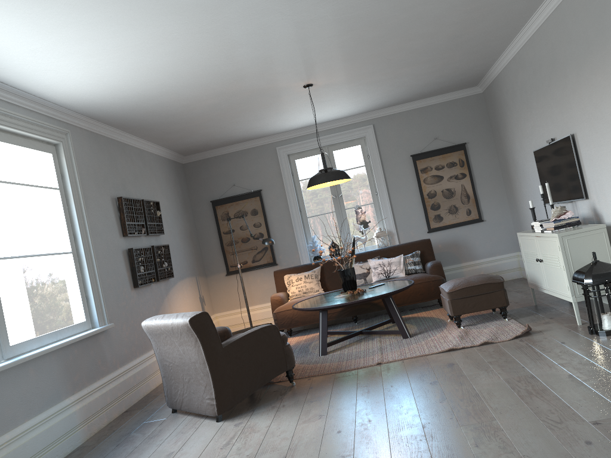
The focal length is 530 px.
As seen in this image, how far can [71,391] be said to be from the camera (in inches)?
159

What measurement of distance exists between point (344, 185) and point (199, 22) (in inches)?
172

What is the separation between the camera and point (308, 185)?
5.50 metres

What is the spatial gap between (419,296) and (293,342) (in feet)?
5.12

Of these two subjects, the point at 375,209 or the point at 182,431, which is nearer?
the point at 182,431

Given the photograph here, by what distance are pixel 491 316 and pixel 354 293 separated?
1.37m

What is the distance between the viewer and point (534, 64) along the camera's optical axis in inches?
211

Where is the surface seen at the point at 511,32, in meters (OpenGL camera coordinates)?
(2.06, 1.93, -5.30)

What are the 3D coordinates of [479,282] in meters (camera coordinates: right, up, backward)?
(1.62, -0.53, -4.92)

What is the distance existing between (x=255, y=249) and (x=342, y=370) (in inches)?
142

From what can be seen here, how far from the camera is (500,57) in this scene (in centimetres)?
611

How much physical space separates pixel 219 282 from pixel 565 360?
5.30 m

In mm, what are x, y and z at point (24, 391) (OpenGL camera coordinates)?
(-1880, -1110, -3536)

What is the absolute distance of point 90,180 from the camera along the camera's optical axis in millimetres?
5043

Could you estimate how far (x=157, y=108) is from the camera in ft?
17.3

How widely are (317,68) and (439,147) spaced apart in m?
3.03

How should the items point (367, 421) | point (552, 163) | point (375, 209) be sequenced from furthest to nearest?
point (375, 209)
point (552, 163)
point (367, 421)

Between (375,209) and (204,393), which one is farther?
(375,209)

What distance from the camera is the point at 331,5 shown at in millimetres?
3784

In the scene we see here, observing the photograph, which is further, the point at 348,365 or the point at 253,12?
the point at 348,365

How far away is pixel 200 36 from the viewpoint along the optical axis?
3.83 metres

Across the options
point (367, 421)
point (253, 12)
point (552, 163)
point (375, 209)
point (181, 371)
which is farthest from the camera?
point (375, 209)

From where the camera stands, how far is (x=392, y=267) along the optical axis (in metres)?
6.64
